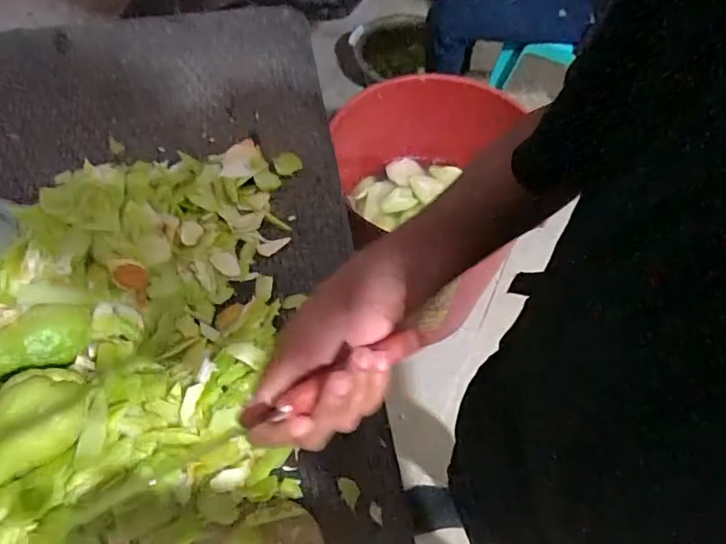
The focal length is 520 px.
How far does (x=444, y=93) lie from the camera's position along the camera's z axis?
1210 mm

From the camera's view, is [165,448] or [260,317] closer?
[165,448]

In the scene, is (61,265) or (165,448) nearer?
(165,448)

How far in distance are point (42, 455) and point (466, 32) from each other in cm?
148.2

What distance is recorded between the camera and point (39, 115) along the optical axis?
0.786 m

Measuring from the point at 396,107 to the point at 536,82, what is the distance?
89.6cm

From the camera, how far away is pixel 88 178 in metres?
0.652

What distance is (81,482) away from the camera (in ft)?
1.567

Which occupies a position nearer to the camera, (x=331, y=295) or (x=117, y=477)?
(x=331, y=295)

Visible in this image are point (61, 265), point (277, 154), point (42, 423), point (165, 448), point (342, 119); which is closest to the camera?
point (42, 423)

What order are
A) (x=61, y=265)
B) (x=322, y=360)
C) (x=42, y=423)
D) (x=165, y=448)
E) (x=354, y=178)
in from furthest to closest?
1. (x=354, y=178)
2. (x=61, y=265)
3. (x=165, y=448)
4. (x=42, y=423)
5. (x=322, y=360)

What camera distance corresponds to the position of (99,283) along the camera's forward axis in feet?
1.946

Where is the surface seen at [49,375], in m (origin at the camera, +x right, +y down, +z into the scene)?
(-0.304, 0.101, 0.484)

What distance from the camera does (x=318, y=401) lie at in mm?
312

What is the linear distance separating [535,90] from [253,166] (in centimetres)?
146.1

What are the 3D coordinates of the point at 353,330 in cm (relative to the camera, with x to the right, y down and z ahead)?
(-0.7, 4.0, 35.6)

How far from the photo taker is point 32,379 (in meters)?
0.473

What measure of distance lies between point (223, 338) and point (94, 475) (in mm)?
208

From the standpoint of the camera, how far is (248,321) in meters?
0.647

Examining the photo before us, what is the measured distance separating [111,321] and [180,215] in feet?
0.580

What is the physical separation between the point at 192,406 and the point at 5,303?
231 mm

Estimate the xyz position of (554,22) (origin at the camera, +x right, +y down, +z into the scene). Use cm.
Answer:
(52.1, -68.0, 150.4)

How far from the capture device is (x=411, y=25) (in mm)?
2028
